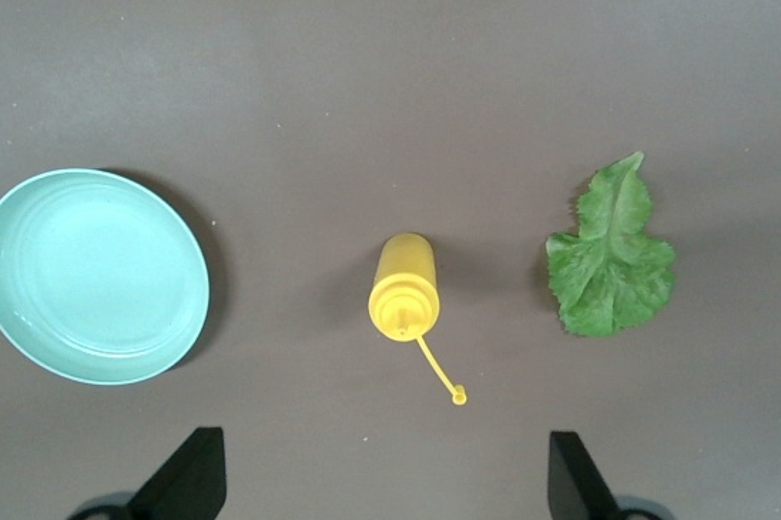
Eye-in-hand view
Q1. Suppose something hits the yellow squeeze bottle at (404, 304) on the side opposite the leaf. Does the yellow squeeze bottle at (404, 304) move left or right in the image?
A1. Right.

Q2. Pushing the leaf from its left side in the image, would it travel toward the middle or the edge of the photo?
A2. The edge.

